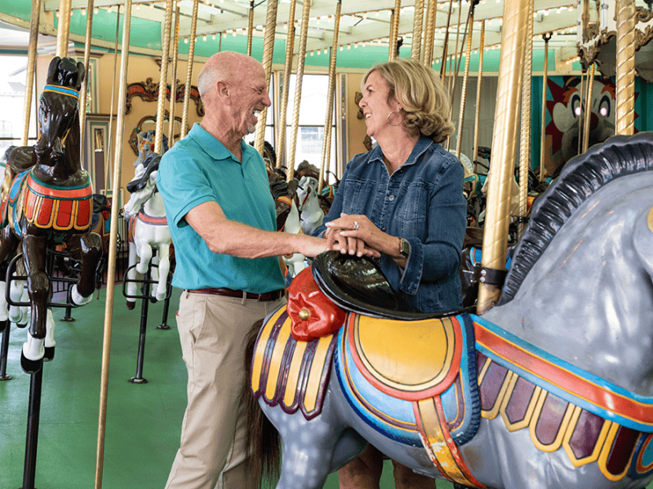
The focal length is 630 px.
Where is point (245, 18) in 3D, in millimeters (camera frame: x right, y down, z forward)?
(-1215, -3387, 9400)

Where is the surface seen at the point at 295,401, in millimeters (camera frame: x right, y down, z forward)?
(-77, 396, 1587)

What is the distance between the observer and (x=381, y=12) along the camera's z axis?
1021 centimetres

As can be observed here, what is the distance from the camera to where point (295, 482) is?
5.31 ft

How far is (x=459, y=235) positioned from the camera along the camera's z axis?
163cm

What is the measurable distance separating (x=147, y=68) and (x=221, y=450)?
33.1 ft

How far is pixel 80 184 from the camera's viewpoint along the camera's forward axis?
2881mm

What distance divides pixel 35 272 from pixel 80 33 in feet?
27.8

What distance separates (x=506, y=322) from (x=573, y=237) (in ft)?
0.74

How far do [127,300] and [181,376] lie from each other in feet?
6.33

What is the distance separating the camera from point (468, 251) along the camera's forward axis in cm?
283

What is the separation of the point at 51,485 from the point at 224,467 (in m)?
1.31

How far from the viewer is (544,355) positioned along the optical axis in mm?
1221

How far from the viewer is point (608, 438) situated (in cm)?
116

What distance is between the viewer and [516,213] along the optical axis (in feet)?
12.1

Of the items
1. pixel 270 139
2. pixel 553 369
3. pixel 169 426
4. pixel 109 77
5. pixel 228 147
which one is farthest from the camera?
pixel 270 139

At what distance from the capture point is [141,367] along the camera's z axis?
4.40 metres

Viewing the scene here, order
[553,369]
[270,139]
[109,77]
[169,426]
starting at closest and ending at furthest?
1. [553,369]
2. [169,426]
3. [109,77]
4. [270,139]

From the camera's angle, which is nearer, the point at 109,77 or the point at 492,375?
the point at 492,375

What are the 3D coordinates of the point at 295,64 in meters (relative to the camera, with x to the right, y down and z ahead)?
(-0.62, -3.52, 12.30)

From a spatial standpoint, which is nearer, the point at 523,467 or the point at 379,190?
the point at 523,467

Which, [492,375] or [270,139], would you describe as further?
[270,139]

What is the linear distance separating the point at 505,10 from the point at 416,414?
92 cm
